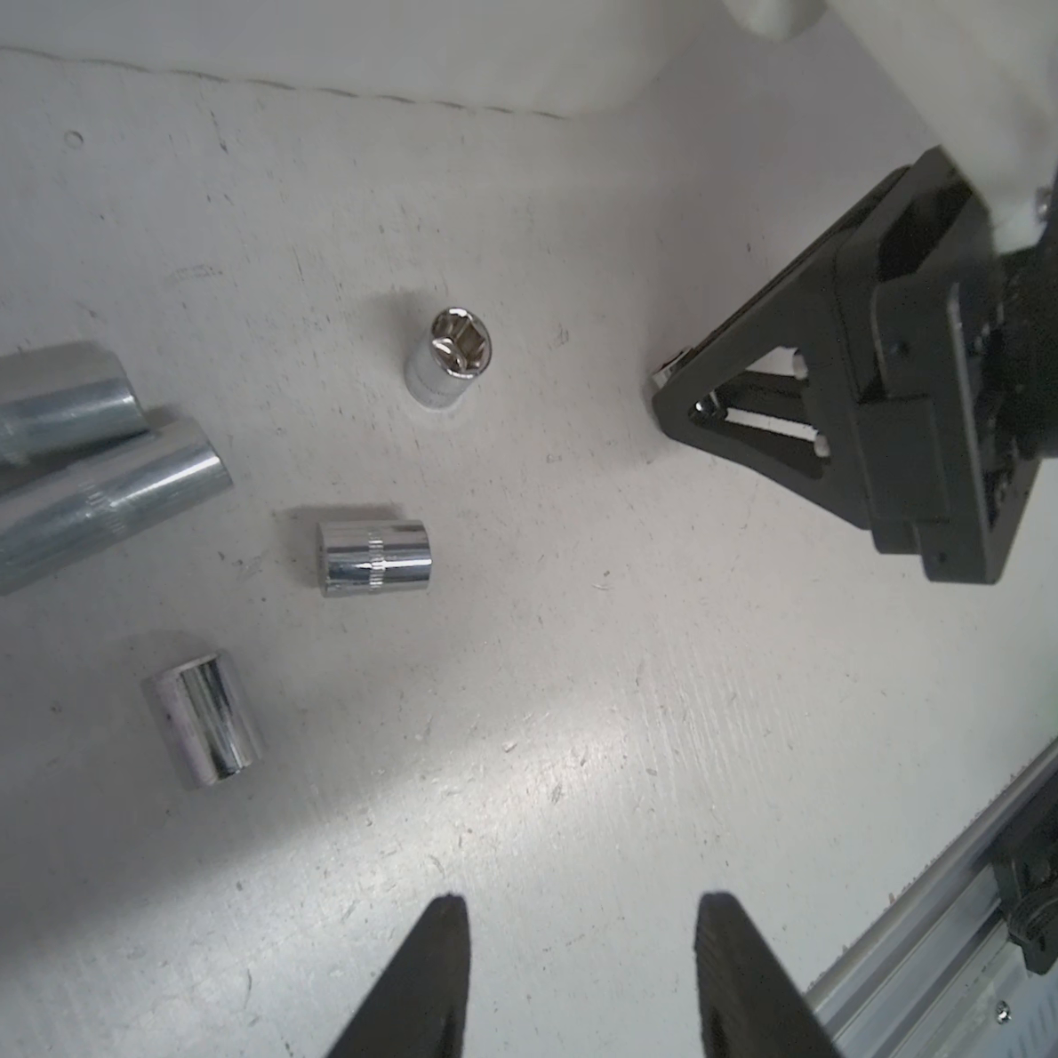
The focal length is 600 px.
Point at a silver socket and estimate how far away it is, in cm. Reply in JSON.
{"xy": [375, 557], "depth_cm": 14.5}
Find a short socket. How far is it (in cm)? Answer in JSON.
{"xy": [452, 353], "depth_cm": 15.0}
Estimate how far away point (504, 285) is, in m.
0.182
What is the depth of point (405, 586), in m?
0.154
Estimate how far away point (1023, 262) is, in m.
0.112
